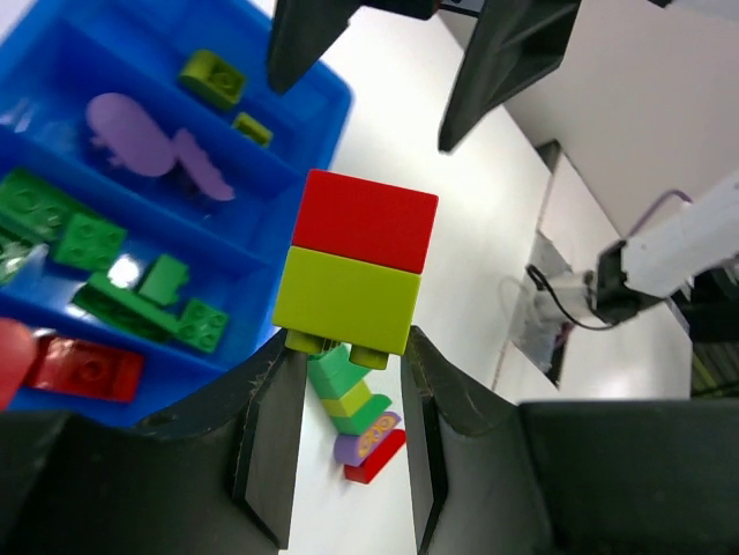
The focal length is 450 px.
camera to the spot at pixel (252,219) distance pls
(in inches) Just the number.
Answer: 15.5
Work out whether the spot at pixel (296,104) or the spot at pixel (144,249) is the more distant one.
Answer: spot at pixel (296,104)
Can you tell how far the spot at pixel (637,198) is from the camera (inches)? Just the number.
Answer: 32.1
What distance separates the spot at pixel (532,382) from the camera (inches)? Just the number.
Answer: 24.1
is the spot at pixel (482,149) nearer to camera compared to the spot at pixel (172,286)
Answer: no
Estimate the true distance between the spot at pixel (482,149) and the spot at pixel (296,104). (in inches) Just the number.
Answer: 13.1
